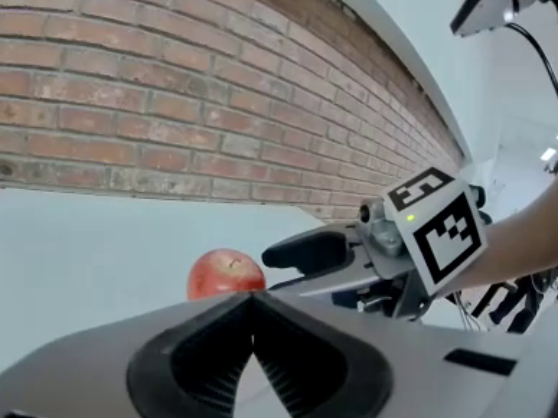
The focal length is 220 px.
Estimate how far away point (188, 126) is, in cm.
47.8
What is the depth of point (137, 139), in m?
0.430
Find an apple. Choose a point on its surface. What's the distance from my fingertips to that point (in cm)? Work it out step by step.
Where the fingertips would meet: at (268, 292), depth ≈ 11.0 cm
Apple: at (222, 271), depth ≈ 18.8 cm
Forward = object depth - fingertip depth = 18.8 - 11.0 = 7.8 cm
Right of the fingertips ≈ -3.6 cm
Down from the fingertips ≈ 1.8 cm
Straight-line distance = √(forward² + right² + down²) = √(7.8² + (-3.6)² + 1.8²) = 8.8 cm
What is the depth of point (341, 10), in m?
0.567
